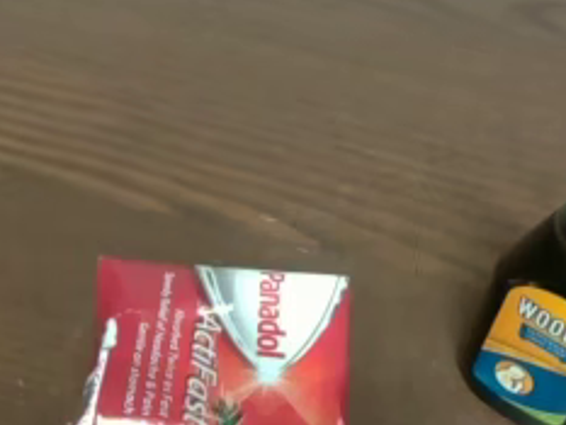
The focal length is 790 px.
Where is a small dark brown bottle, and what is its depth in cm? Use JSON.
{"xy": [559, 343], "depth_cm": 24.8}
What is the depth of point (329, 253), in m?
0.33
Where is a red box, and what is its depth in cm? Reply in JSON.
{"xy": [214, 401], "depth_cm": 23.3}
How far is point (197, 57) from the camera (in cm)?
42.1
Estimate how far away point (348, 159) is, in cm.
37.6
